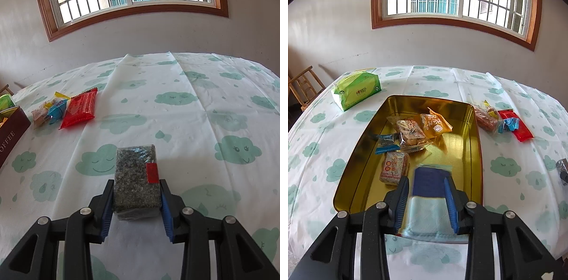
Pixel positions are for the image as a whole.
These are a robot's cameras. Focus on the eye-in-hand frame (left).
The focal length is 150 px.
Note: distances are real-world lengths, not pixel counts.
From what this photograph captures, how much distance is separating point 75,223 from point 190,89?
0.265 m

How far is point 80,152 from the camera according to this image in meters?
0.173

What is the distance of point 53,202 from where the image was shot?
0.128m

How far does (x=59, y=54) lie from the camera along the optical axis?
3.370 ft

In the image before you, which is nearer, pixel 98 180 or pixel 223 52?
pixel 98 180

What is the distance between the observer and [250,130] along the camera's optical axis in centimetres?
15.8

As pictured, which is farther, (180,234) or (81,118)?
(81,118)

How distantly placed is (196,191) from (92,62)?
1304 millimetres

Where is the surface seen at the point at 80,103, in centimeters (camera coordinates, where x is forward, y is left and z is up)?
(24.0, 10.7, 6.7)

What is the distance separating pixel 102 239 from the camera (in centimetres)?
6.4

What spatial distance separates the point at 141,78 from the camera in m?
0.306

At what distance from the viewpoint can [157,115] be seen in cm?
20.3

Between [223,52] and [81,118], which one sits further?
[223,52]

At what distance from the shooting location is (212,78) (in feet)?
0.906

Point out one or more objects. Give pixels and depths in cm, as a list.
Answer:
- dark seed brick (136, 175): 11.3 cm

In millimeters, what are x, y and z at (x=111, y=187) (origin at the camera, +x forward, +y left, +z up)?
(108, 22, -37)

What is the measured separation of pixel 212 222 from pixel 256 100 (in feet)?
0.842

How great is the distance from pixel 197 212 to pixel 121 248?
0.225 feet
